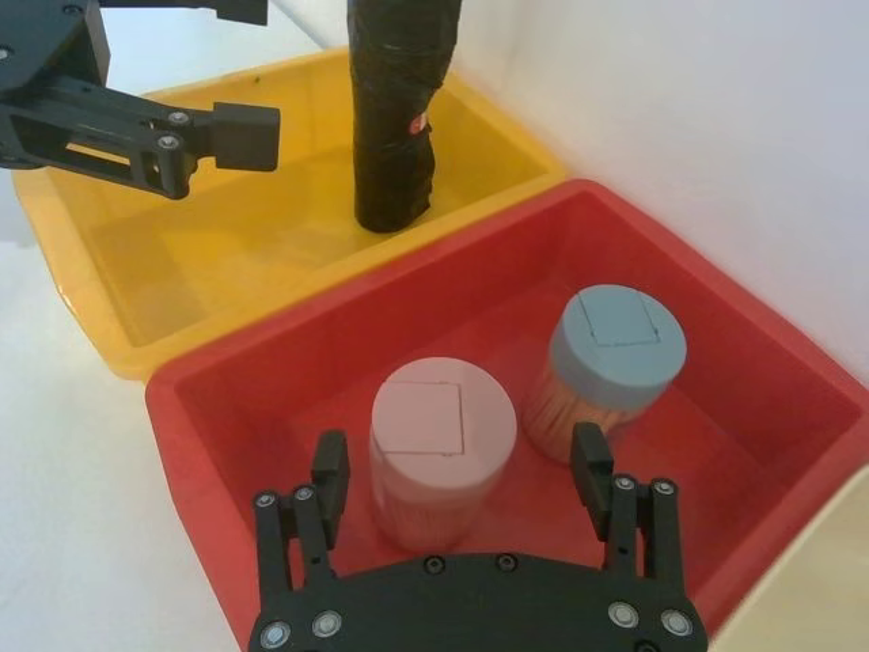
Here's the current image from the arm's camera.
Determine the physical width of the blue jar seen at <618, 340>.

Approx. 4 cm.

How much distance separates the camera from the pink jar seen at <441, 423>?

Approx. 17 cm.

Can you measure the blue jar seen at <618, 340> to the pink jar seen at <441, 423>?

Approx. 8 cm.

Estimate the distance between the camera and the blue jar seen at <618, 340>.

Approx. 20 cm.

